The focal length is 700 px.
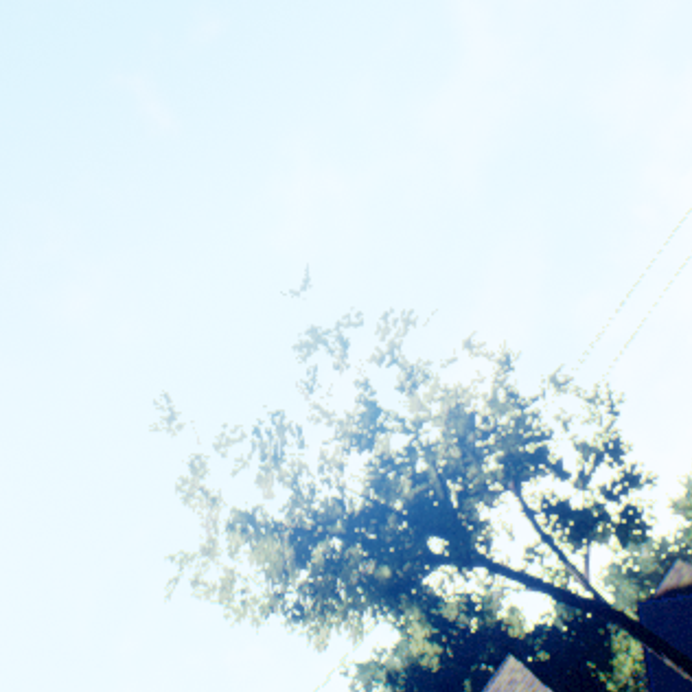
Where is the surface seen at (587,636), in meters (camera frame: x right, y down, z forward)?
(20.54, 23.96, 70.12)

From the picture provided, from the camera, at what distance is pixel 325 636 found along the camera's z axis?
29.1m

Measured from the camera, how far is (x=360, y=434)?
72.9 feet

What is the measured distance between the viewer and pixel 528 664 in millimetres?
63477

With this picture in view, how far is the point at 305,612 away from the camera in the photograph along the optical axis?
2759 centimetres

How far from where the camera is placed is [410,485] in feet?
76.5

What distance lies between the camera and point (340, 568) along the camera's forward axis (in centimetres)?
2446

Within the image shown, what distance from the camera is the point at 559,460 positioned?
2957 centimetres

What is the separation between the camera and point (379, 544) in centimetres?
2261

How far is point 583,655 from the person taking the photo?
69.3 m
